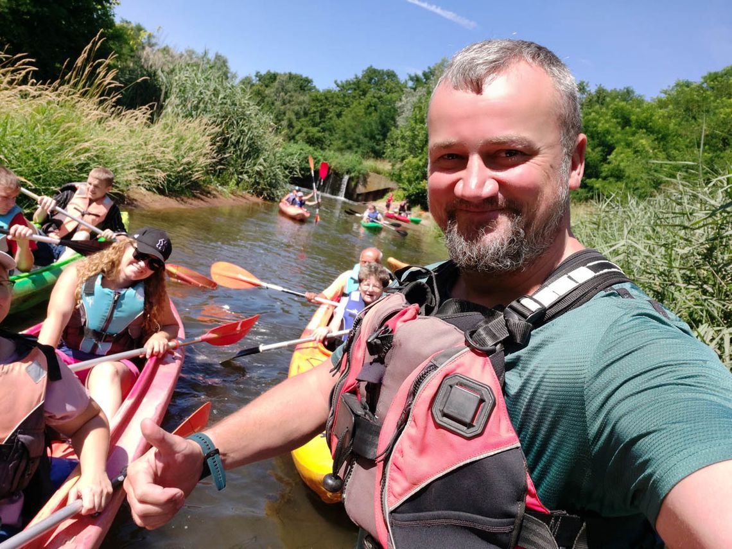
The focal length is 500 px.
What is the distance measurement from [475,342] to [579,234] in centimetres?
623

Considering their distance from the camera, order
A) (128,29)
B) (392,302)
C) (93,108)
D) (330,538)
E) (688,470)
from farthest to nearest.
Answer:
1. (128,29)
2. (93,108)
3. (330,538)
4. (392,302)
5. (688,470)

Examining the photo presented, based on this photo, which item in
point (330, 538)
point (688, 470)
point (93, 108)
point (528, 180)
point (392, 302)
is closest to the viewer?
point (688, 470)

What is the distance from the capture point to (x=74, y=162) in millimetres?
8172

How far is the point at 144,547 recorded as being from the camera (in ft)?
8.90

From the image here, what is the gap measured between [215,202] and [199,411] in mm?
13968

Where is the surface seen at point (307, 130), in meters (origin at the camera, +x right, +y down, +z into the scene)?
(-5.78, -14.32, 49.78)

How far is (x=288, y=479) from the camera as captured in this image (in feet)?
11.8

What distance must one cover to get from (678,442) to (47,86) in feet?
34.9

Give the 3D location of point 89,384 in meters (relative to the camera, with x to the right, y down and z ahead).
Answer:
(-1.72, 0.69, 3.12)

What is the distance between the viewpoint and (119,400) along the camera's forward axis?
3.13 m

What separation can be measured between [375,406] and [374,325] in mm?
201

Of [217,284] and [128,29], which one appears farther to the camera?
[128,29]

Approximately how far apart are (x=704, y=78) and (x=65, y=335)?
38798mm

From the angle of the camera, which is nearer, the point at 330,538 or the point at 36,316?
the point at 330,538

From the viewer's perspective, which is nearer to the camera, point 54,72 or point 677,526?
point 677,526

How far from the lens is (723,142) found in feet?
53.2

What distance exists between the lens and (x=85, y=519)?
210 cm

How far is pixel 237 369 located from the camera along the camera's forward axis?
521 cm

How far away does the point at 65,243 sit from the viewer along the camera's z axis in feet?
14.5

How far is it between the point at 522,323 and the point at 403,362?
272 millimetres

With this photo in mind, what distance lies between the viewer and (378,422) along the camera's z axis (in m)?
1.06

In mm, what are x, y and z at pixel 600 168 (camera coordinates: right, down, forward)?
(12024, -5428, 25625)
